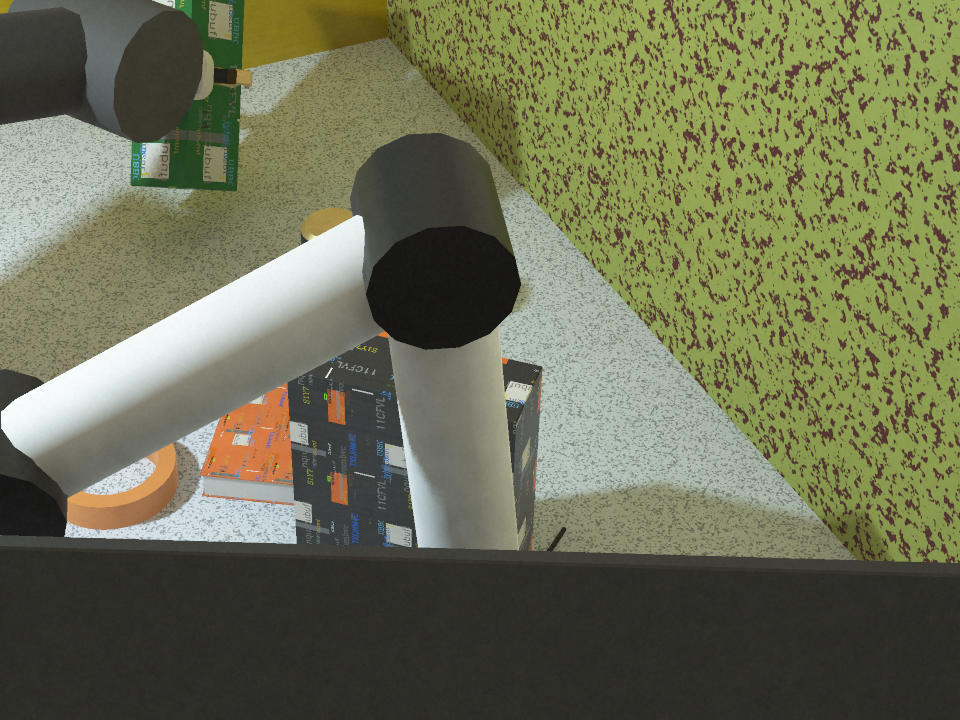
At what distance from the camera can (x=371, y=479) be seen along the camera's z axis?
1.267 metres

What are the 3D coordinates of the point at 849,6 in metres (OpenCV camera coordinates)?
(0.247, -0.236, 1.210)

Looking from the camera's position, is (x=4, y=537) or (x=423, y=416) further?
(x=423, y=416)

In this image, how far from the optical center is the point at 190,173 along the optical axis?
5.371ft

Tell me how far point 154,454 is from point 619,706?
746 millimetres

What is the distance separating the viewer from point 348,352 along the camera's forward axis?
1.243 metres

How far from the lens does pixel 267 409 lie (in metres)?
1.478

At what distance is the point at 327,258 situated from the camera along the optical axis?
0.908 m

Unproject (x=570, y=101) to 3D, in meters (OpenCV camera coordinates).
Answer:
(0.081, -0.232, 1.629)

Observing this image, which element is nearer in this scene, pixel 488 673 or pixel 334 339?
pixel 488 673

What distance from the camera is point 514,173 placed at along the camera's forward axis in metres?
1.784

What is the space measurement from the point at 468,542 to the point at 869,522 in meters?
0.451

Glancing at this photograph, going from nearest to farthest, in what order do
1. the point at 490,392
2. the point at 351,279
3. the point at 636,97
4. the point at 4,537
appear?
the point at 4,537 → the point at 351,279 → the point at 490,392 → the point at 636,97

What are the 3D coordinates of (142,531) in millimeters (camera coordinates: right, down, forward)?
(-261, 133, 1400)

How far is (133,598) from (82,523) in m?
0.678

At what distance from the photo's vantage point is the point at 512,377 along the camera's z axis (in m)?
1.227

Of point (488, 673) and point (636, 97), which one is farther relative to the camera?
point (636, 97)

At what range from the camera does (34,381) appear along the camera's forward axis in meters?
0.983

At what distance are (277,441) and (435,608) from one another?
722 mm

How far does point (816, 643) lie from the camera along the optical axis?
751mm

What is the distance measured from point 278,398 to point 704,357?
1.178 ft

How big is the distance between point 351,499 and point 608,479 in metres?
0.259

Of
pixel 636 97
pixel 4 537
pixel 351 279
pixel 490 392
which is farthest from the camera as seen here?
pixel 636 97
